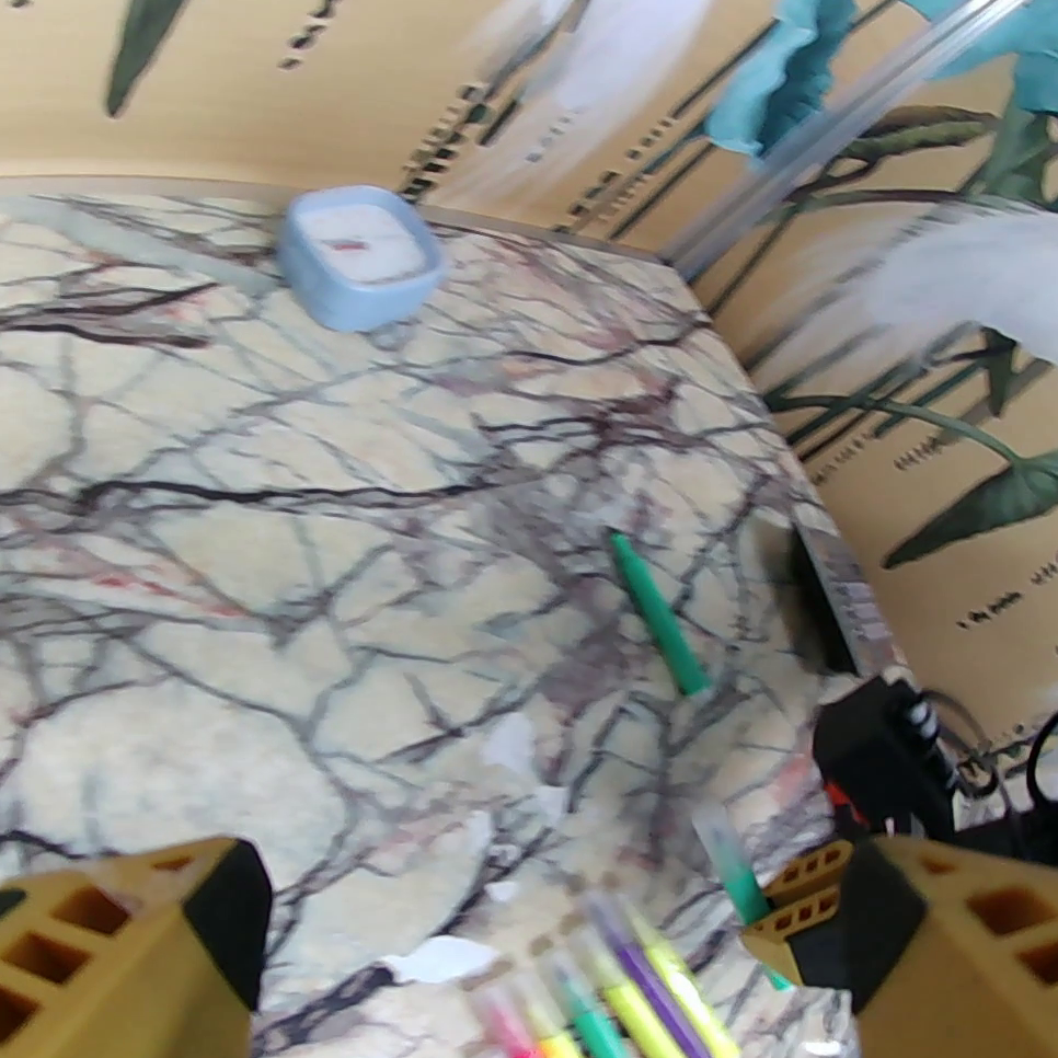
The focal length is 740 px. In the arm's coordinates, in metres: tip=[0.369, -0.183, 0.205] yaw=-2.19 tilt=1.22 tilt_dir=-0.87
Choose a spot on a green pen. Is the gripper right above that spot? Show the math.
Green pen: pixel (648, 600)
Spot straight below the gripper: (214, 925)
Error right in the picture ~ 0.226 m
Error up in the picture ~ 0.221 m
Picture right, in the arm's axes = (cos(yaw), sin(yaw)) = (cos(-2.19), sin(-2.19)) = (-0.580, -0.814)
Picture up, in the arm's axes = (-sin(yaw), cos(yaw)) = (0.814, -0.580)
Move = error right * picture right + error up * picture up = 0.226 * (-0.580, -0.814) + 0.221 * (0.814, -0.580) = (0.049, -0.312) m
New position = tip + move = (0.369, -0.183) + (0.049, -0.312) = (0.418, -0.495) m
Distance to move = sqrt(0.049**2 + (-0.312)**2) = 0.316 m
Lined up (within 0.02 m)? 0.316 >= 0.02, so no
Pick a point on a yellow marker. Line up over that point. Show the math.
Yellow marker: pixel (634, 1012)
Spot straight below the gripper: (214, 925)
Error right in the picture ~ 0.196 m
Error up in the picture ~ -0.026 m
Picture right, in the arm's axes = (cos(yaw), sin(yaw)) = (cos(-2.19), sin(-2.19)) = (-0.580, -0.814)
Picture up, in the arm's axes = (-sin(yaw), cos(yaw)) = (0.814, -0.580)
Move = error right * picture right + error up * picture up = 0.196 * (-0.580, -0.814) + (-0.026) * (0.814, -0.580) = (-0.135, -0.144) m
New position = tip + move = (0.369, -0.183) + (-0.135, -0.144) = (0.234, -0.327) m
Distance to move = sqrt((-0.135)**2 + (-0.144)**2) = 0.197 m
Already lined up (within 0.02 m)? 0.197 >= 0.02, so no
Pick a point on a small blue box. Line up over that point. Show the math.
Small blue box: pixel (361, 261)
Spot straight below the gripper: (214, 925)
Error right in the picture ~ -0.009 m (as if seen from straight overhead; perspective puts the point's pixel right of the landing spot)
Error up in the picture ~ 0.349 m
Picture right, in the arm's axes = (cos(yaw), sin(yaw)) = (cos(-2.19), sin(-2.19)) = (-0.580, -0.814)
Picture up, in the arm's axes = (-sin(yaw), cos(yaw)) = (0.814, -0.580)
Move = error right * picture right + error up * picture up = -0.009 * (-0.580, -0.814) + 0.349 * (0.814, -0.580) = (0.289, -0.195) m
New position = tip + move = (0.369, -0.183) + (0.289, -0.195) = (0.658, -0.378) m
Distance to move = sqrt(0.289**2 + (-0.195)**2) = 0.349 m
Already lined up (within 0.02 m)? 0.349 >= 0.02, so no
